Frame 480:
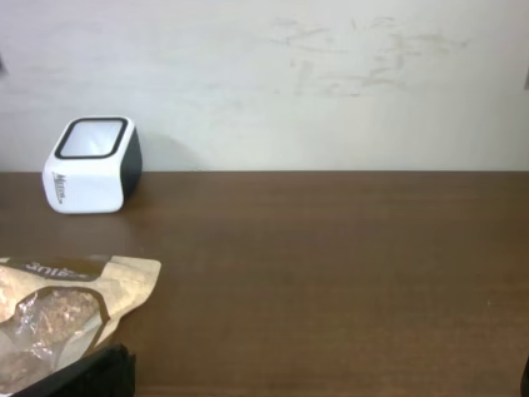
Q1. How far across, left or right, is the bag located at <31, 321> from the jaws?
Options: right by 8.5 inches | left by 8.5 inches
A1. left by 8.5 inches

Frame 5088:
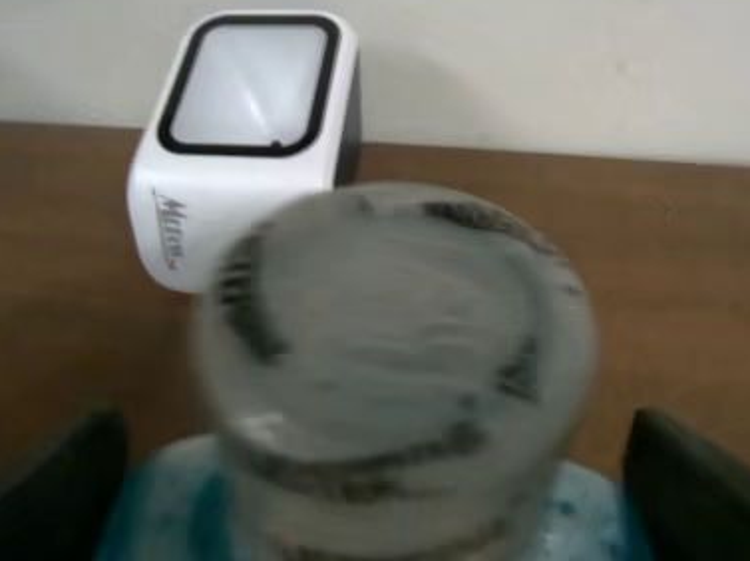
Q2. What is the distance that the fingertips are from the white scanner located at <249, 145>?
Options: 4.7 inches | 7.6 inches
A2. 7.6 inches

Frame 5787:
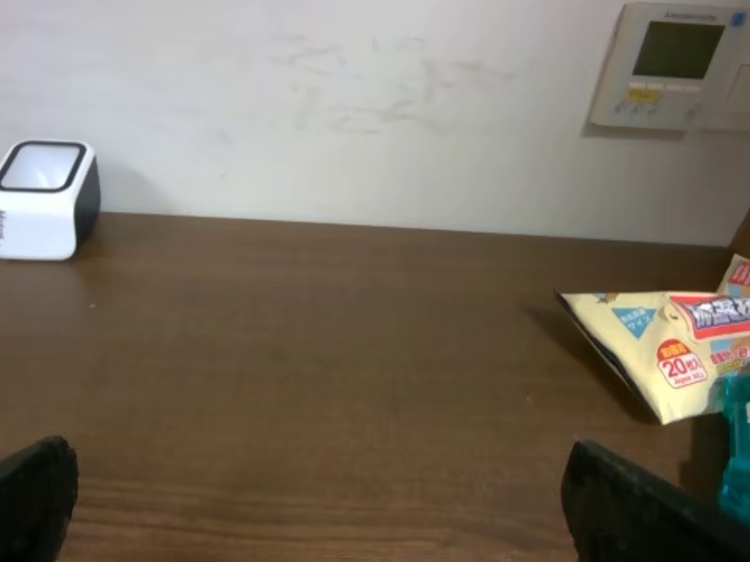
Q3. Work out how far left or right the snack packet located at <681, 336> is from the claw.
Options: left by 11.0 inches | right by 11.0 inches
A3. right by 11.0 inches

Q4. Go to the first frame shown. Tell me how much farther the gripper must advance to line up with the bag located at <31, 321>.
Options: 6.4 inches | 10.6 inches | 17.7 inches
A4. 6.4 inches

